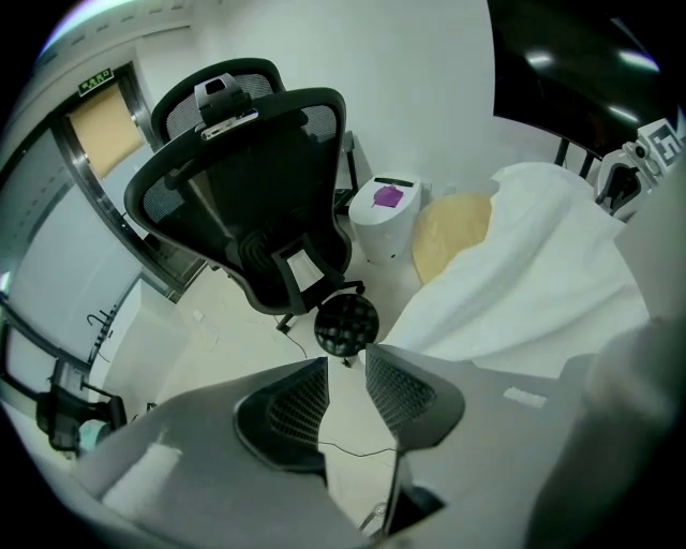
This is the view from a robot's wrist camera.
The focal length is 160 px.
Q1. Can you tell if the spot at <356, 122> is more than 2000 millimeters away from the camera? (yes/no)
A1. no

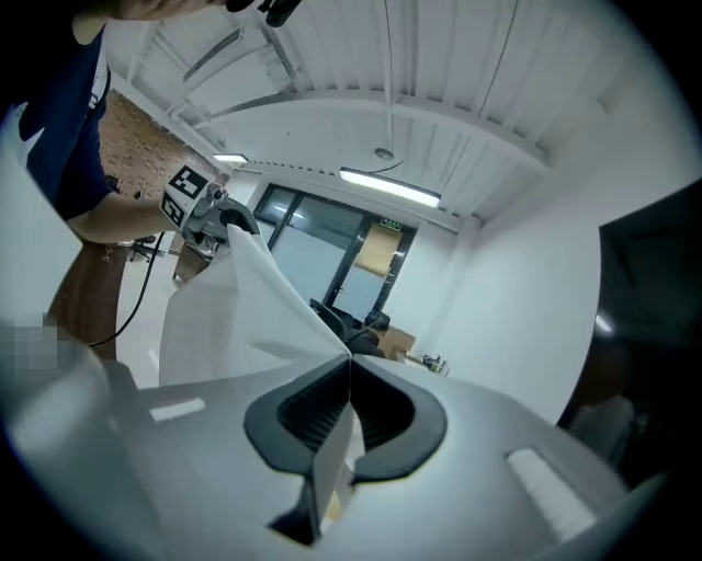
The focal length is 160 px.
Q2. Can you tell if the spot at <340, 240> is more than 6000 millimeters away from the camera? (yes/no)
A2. no

